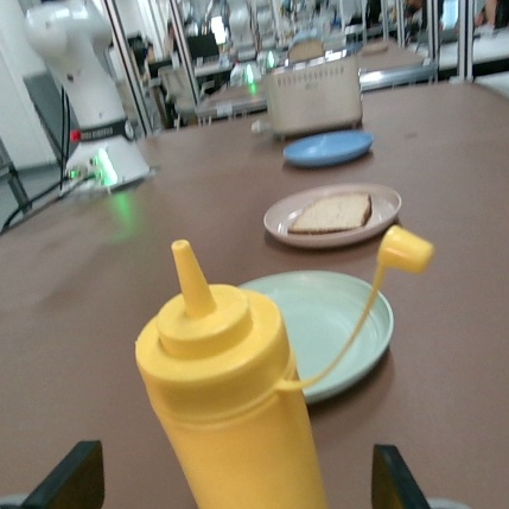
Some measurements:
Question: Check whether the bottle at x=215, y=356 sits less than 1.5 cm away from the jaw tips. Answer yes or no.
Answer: no

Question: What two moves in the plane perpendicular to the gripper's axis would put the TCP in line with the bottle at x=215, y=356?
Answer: 1.0 cm to the left, 3.4 cm up

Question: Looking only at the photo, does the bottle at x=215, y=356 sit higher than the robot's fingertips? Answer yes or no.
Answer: yes

